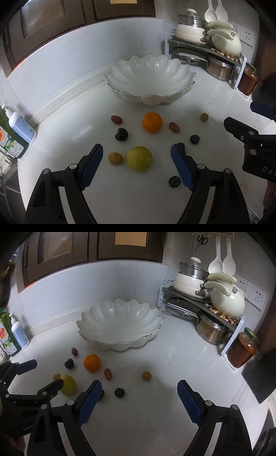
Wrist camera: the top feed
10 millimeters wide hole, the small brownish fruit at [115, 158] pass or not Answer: No.
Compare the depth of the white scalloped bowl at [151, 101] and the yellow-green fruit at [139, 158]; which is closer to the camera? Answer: The yellow-green fruit.
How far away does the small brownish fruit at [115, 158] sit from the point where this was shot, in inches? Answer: Approximately 7.3 inches.
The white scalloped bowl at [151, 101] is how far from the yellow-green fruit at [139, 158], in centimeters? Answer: Approximately 12.8 centimeters.
